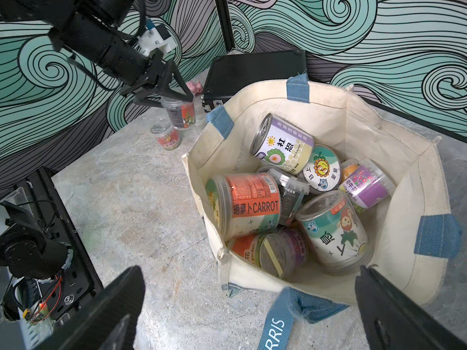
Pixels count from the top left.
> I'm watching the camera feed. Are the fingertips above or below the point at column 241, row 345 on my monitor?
Above
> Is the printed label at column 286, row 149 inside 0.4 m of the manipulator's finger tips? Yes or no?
Yes
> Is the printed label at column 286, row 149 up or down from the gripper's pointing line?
Down
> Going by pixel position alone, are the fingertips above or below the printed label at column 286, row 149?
Below
